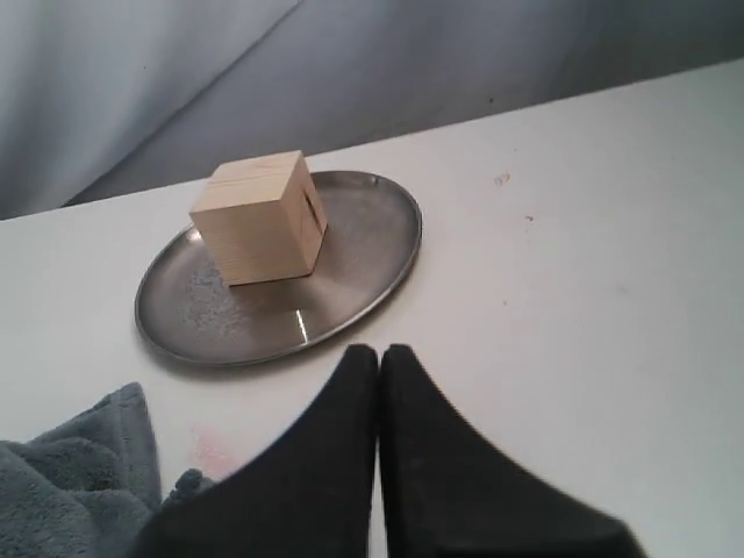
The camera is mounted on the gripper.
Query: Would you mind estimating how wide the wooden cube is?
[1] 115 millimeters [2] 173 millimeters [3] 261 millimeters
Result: [1] 115 millimeters
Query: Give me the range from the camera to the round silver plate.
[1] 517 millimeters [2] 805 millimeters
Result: [1] 517 millimeters
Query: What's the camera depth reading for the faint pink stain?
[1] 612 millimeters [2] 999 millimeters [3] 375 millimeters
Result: [3] 375 millimeters
